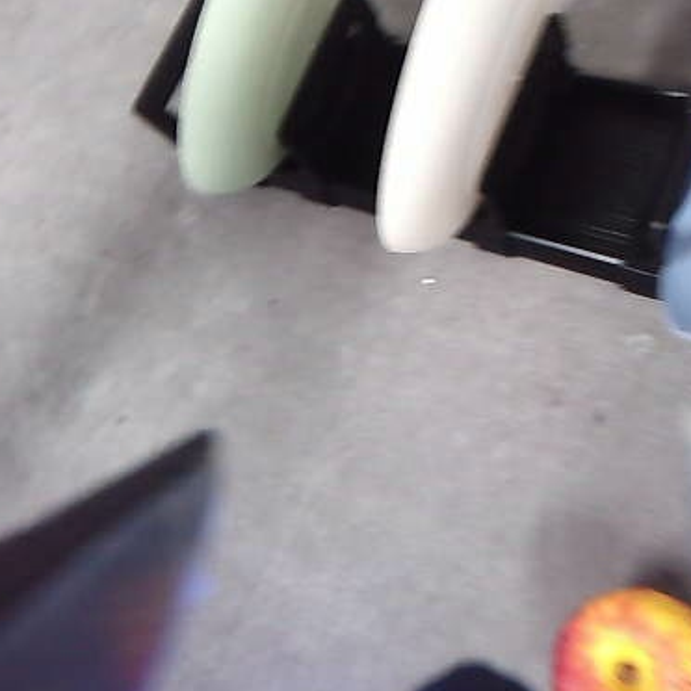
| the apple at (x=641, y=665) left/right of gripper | right |
